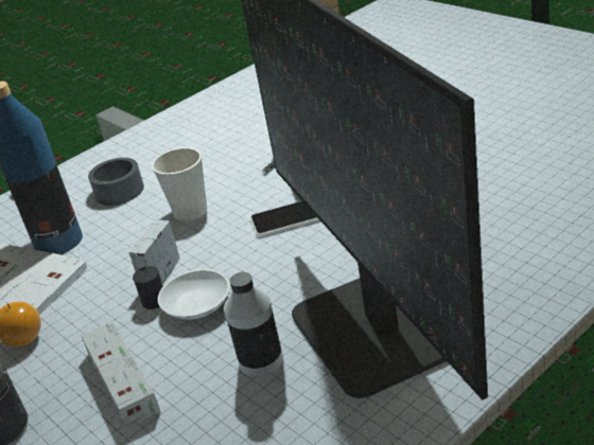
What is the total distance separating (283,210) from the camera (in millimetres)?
1492

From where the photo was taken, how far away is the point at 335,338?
3.935ft

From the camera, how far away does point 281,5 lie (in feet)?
3.463

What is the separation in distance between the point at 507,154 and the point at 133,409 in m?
0.817

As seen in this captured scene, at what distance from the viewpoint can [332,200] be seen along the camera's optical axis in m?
1.147

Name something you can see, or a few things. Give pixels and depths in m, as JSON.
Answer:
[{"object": "box", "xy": [121, 375], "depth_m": 1.167}, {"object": "bowl", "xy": [194, 294], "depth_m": 1.344}, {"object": "phone", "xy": [282, 218], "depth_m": 1.471}]

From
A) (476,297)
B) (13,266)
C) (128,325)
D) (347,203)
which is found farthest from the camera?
(13,266)

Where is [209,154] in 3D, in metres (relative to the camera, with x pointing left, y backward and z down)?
(0.176, -1.719, -0.138)

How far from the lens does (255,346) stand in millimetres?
1146

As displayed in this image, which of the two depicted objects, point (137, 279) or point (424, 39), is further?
point (424, 39)

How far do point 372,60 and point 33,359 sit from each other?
734mm

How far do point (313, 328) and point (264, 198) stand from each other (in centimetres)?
38.9

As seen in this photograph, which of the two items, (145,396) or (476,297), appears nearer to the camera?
(476,297)

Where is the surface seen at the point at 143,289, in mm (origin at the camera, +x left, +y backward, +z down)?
(236, -1314, 104)

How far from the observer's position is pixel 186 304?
52.20 inches

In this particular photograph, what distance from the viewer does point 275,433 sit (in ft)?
3.565

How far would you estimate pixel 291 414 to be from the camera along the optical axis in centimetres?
110.9

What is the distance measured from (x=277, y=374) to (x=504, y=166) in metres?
0.603
